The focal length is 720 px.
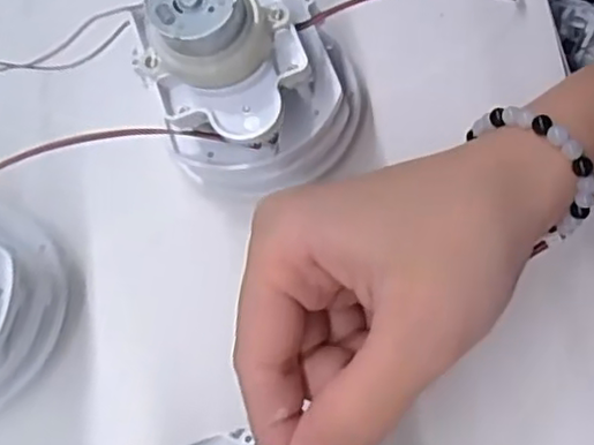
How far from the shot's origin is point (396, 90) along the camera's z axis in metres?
0.276

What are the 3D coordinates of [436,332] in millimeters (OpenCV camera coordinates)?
(35, 27, 180)

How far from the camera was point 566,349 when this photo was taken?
233 millimetres

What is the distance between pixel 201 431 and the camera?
10.19 inches

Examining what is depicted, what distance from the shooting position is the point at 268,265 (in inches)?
7.53

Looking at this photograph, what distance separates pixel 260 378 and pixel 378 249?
0.044 meters

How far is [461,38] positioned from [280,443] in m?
0.163

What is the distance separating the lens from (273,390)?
195 millimetres

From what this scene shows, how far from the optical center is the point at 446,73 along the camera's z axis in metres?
0.275

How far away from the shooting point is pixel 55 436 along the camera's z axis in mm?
264

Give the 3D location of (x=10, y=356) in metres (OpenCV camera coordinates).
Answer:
(-0.080, 0.038, 0.248)

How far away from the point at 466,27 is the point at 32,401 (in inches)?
7.83

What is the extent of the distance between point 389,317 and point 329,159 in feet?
0.290

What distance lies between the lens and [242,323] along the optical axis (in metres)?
0.194

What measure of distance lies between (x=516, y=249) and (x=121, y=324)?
146mm

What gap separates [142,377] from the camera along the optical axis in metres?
0.267

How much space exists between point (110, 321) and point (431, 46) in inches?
5.94

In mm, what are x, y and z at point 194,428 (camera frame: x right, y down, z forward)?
(-30, 66, 259)
